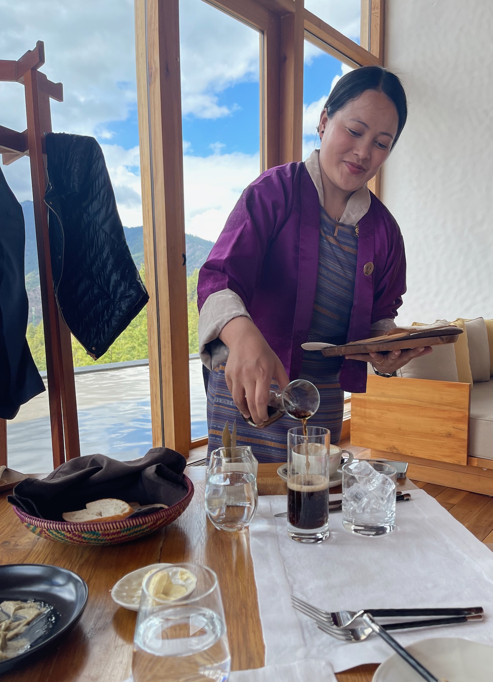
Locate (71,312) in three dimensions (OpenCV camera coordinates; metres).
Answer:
(-0.60, -0.10, 1.73)

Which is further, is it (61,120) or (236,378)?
(61,120)

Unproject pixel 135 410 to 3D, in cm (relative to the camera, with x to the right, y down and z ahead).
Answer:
(-60, 37, 273)

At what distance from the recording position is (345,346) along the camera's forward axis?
1062 mm

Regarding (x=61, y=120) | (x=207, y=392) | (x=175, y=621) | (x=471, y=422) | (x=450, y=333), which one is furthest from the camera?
(x=471, y=422)

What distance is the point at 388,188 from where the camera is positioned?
15.7 ft

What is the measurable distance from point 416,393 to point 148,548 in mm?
2557

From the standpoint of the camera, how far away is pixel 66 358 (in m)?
1.69

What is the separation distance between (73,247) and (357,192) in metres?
0.96

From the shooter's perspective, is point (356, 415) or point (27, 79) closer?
point (27, 79)

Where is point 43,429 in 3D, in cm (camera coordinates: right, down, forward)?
(-88, 38, 219)

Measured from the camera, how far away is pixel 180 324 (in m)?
2.72

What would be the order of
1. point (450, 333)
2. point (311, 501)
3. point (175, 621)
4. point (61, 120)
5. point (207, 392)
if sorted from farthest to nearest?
point (61, 120) > point (207, 392) > point (450, 333) > point (311, 501) > point (175, 621)

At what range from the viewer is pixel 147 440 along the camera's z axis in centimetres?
275

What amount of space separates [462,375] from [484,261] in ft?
5.09

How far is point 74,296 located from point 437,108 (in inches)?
158

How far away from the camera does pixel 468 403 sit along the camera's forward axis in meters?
2.89

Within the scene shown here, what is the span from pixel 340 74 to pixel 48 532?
4229mm

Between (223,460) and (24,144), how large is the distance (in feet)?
4.32

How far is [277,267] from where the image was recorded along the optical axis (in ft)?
4.45

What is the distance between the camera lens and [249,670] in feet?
1.73

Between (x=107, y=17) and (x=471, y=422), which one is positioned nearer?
(x=107, y=17)

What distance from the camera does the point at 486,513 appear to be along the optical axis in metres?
2.65
